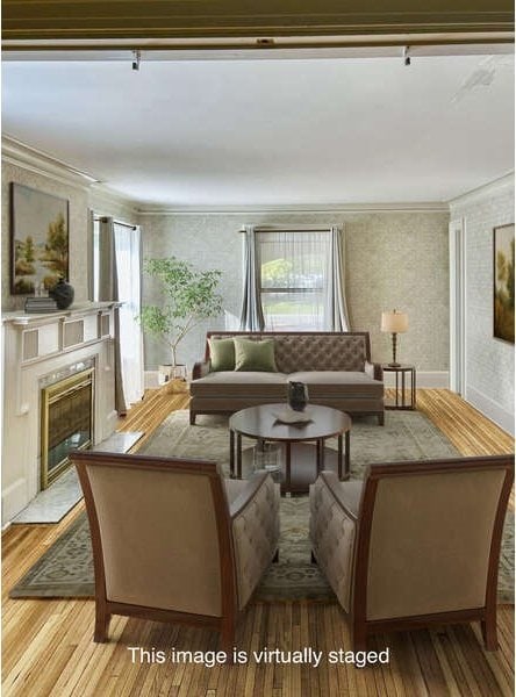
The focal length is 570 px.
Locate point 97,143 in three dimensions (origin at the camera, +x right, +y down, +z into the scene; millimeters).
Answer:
(-1173, -1495, 4184)

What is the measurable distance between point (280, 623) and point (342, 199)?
5.73 metres

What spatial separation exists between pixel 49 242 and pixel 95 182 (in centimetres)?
131

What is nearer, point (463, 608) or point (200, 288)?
point (463, 608)

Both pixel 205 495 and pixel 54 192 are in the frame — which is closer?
pixel 205 495

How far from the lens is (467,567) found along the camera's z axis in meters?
2.17

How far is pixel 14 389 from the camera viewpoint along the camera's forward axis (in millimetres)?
3643

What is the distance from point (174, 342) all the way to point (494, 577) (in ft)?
20.5

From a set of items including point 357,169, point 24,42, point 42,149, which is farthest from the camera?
point 357,169

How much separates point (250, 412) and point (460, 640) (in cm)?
247

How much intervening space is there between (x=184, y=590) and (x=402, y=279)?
6.36 metres

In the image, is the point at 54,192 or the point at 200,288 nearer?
the point at 54,192

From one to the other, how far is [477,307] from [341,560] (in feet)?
16.3

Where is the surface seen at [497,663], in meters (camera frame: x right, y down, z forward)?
(0.89, 1.17, 2.14)

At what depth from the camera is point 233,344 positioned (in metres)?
6.48

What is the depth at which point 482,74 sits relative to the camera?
2797 millimetres

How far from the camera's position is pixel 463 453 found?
4.82 metres

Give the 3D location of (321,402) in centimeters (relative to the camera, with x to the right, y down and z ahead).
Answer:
(63, 54, 572)

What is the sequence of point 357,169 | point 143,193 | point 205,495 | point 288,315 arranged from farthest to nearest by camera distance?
point 288,315, point 143,193, point 357,169, point 205,495

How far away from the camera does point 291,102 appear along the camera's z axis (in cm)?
323

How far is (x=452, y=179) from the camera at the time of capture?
579cm

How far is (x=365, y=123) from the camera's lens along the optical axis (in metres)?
3.67

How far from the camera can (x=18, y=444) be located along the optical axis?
12.2ft
